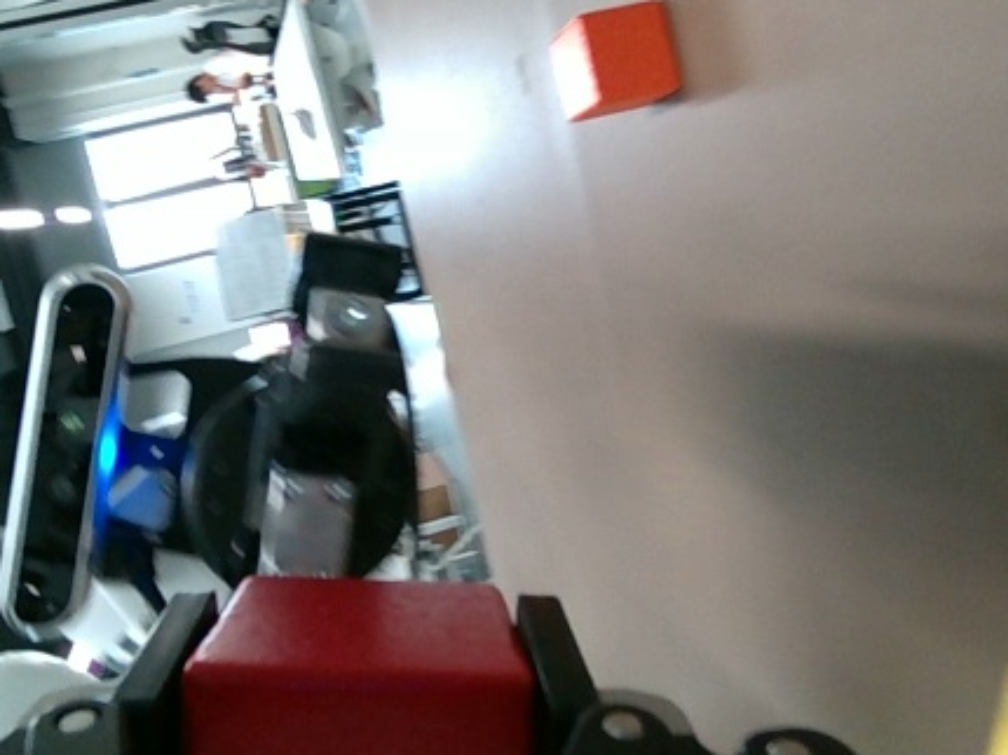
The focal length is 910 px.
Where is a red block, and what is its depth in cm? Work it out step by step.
Pixel: (359, 713)
Opposite edges: (186, 725), (530, 725)
Size in the image = 530 − 186 = 344 px
Actual size ≈ 5.0 cm
Distance = focal length × actual size / size in the image = 910 × 5.0 / 344 = 13.2 cm
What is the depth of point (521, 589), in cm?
116.4
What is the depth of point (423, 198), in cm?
118.6
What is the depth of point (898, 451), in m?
0.369
